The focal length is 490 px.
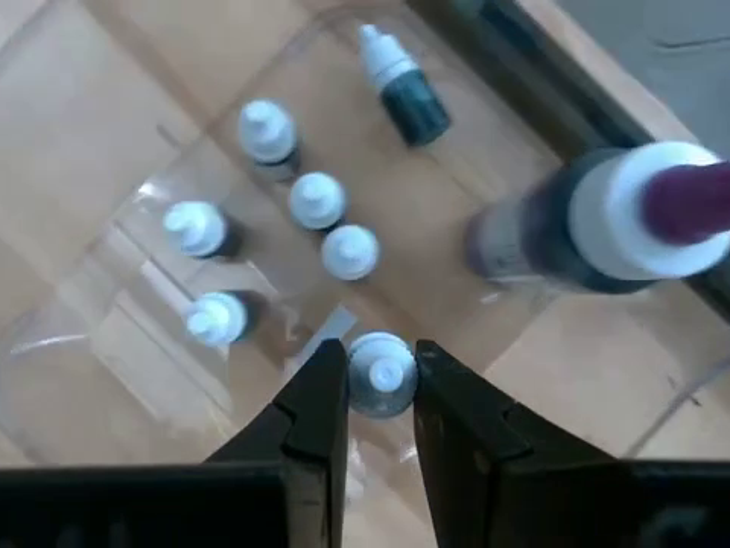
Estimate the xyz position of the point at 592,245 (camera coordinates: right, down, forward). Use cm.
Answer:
(4.7, -0.6, 10.6)

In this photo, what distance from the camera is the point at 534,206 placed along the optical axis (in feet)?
0.415

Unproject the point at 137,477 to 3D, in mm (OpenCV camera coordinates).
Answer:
(-16, 14, 34)

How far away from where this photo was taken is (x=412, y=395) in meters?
0.094

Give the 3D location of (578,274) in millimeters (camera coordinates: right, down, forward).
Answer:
(48, 0, 115)

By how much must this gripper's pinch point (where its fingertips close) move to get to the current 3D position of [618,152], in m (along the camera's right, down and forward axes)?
(0.052, -0.045, 0.000)

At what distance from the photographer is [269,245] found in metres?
0.196

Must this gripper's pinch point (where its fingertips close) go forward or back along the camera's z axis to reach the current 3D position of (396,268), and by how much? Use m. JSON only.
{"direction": "forward", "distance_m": 0.087}

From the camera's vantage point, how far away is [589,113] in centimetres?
18.9

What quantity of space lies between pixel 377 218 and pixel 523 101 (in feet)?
0.242

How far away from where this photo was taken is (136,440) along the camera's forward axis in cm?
19.2

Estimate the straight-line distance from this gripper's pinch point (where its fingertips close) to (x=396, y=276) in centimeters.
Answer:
9.0

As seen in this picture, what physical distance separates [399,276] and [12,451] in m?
0.173

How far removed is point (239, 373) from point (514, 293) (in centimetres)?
11.4

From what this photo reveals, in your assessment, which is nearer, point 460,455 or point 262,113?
point 460,455

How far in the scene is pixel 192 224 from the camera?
0.150 meters

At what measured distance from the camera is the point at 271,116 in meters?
0.149

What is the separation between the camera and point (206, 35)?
0.198m

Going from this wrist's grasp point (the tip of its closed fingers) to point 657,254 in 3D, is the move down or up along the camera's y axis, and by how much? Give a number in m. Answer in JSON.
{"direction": "up", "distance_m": 0.023}

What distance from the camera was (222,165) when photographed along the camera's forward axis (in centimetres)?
19.6

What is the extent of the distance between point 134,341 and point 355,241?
10.6 centimetres

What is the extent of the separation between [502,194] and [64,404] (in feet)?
0.644

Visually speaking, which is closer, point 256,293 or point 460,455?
point 460,455

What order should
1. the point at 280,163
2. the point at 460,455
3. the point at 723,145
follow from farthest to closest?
the point at 723,145
the point at 280,163
the point at 460,455

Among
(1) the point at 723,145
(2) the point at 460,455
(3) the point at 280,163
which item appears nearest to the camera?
(2) the point at 460,455

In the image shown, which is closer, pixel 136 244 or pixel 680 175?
pixel 680 175

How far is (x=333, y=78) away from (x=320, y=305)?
3.62 inches
